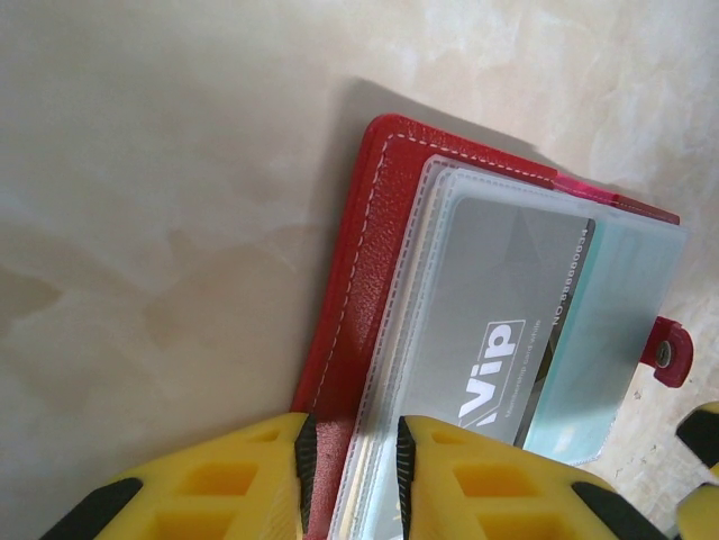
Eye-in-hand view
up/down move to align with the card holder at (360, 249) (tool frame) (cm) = up 4
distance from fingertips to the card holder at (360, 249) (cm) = 4
